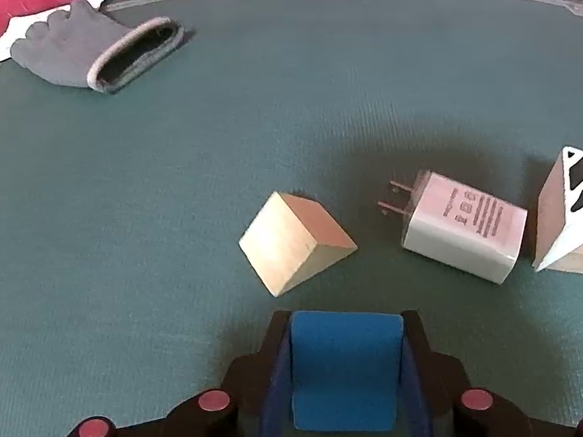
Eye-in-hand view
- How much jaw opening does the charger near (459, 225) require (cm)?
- I'd say 3.2 cm.
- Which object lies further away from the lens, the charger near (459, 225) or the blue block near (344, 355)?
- The farther one is the charger.
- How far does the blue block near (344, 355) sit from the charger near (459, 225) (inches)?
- That's roughly 2.6 in.
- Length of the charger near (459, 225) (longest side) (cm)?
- 4.5 cm end to end.
